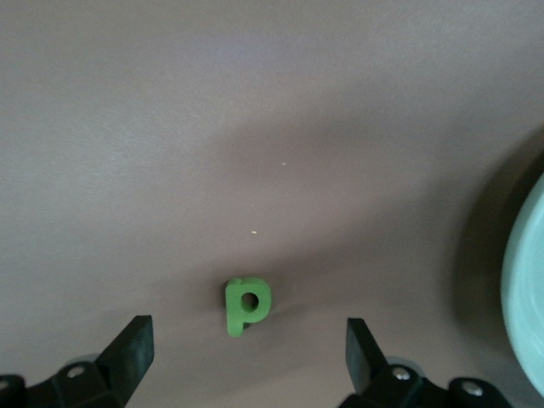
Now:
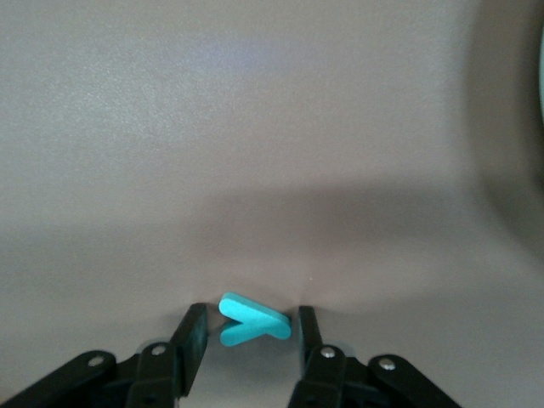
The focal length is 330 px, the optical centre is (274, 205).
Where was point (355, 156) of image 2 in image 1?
hidden
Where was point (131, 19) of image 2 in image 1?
[208, 328]
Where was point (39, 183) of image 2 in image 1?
out of view
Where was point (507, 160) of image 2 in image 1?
[494, 353]
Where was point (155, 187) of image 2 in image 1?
out of view
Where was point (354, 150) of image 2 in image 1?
hidden
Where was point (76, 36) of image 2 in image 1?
[172, 347]
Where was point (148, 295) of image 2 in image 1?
out of view
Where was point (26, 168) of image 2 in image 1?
out of view
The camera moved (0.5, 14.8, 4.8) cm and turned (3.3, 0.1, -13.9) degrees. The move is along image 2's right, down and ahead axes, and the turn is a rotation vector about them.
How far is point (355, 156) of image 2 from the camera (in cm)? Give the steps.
In image 1: hidden, so can't triangulate
Estimated depth ≈ 14.3 cm
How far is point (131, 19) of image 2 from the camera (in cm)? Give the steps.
In image 1: (208, 328)
Lens distortion: small
With the camera's turn undone = (208, 328) rotated by (-3.3, -0.1, 13.9) degrees = (175, 330)
Disparity in y = 330 − 19 = 311 px
Pixels from centre = 330 − 205 = 125 px
Depth = (focal length × move down − pixels from centre × move ahead) ÷ disparity = (330 × 14.8 − 125 × 4.8) ÷ 311 = (4884 − 600) ÷ 311 = 4284 ÷ 311 = 13.8 cm
